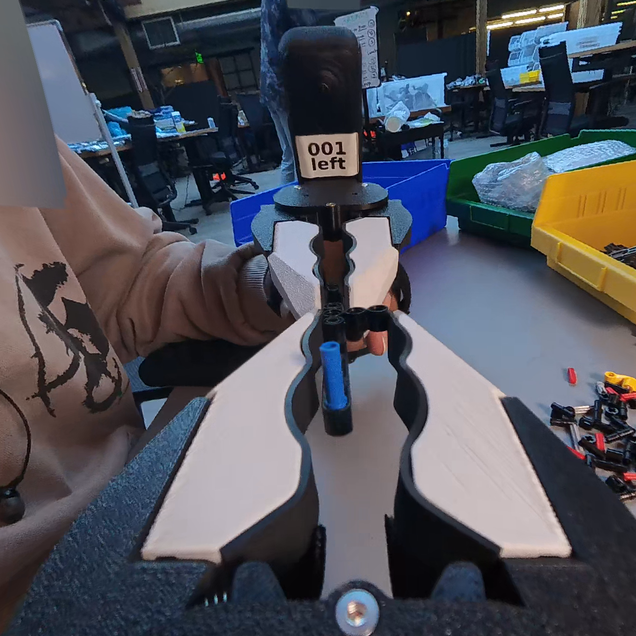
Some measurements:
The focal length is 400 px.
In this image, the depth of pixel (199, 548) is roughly 6.2 cm.
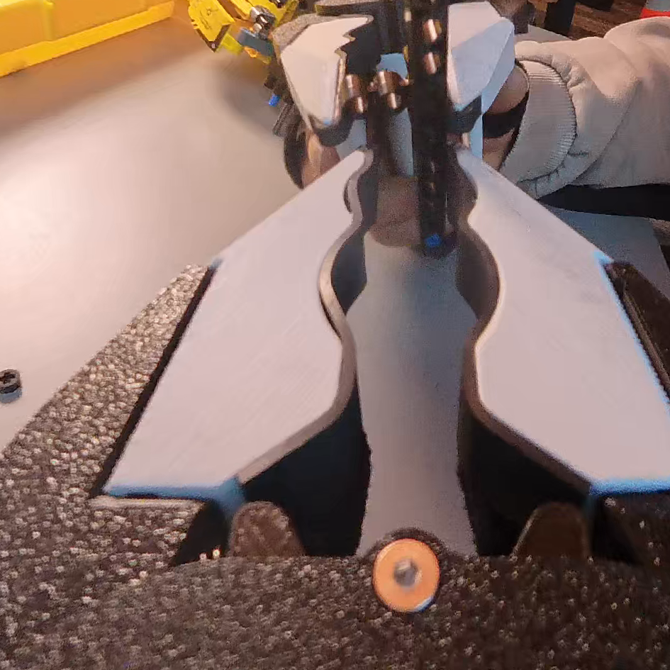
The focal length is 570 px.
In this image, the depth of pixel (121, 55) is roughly 37.1 cm.
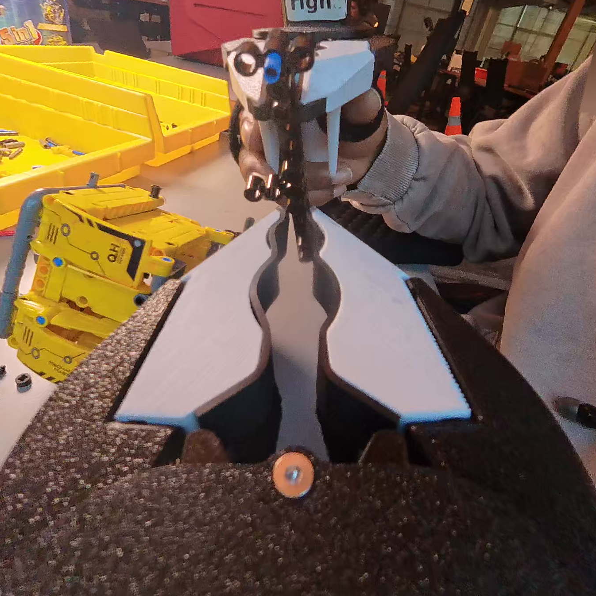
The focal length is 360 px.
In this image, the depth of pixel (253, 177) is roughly 13.6 cm.
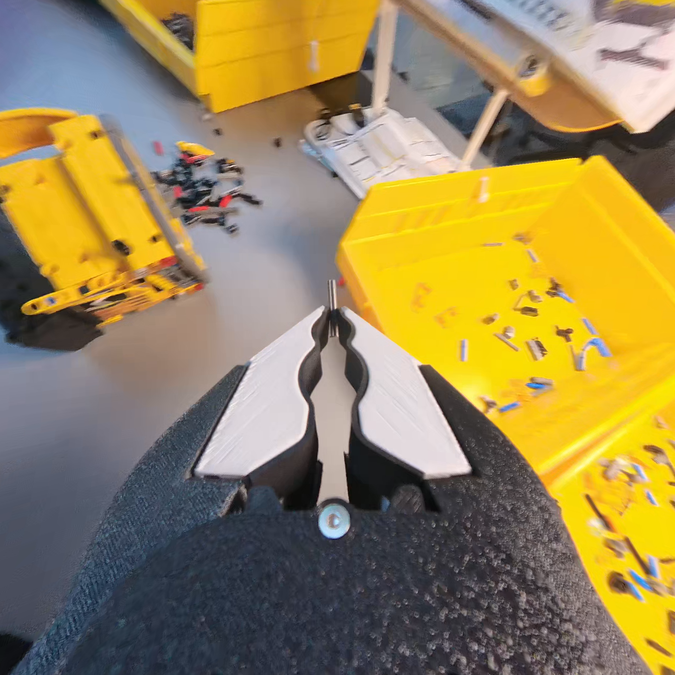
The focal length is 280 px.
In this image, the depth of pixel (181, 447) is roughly 6.8 cm.
